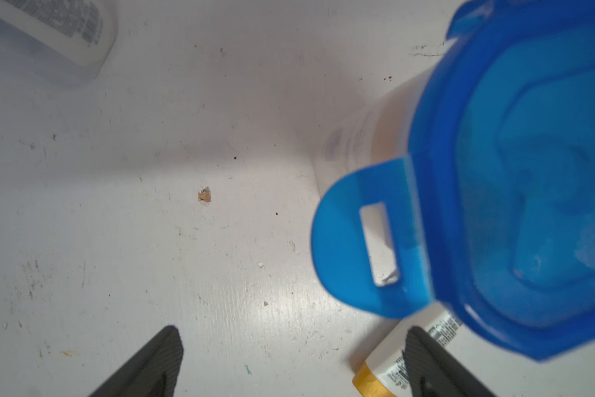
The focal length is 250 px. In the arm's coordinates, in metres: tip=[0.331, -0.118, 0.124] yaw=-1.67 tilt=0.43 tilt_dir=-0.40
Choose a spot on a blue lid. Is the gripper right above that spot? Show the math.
Blue lid: pixel (558, 27)
Going straight down, the gripper lands at: (263, 247)
Error right in the image ≈ 0.062 m
Error up in the image ≈ 0.089 m
Image right, in the arm's axes = (cos(yaw), sin(yaw)) = (cos(-1.67), sin(-1.67)) = (-0.099, -0.995)
Image up, in the arm's axes = (-sin(yaw), cos(yaw)) = (0.995, -0.099)
Move = error right * image right + error up * image up = 0.062 * (-0.099, -0.995) + 0.089 * (0.995, -0.099) = (0.082, -0.071) m
Goal = tip + move = (0.331, -0.118) + (0.082, -0.071) = (0.413, -0.189) m
Length of the move = sqrt(0.082^2 + (-0.071)^2) = 0.108 m
Lined up (within 0.02 m)? 0.108 >= 0.02, so no
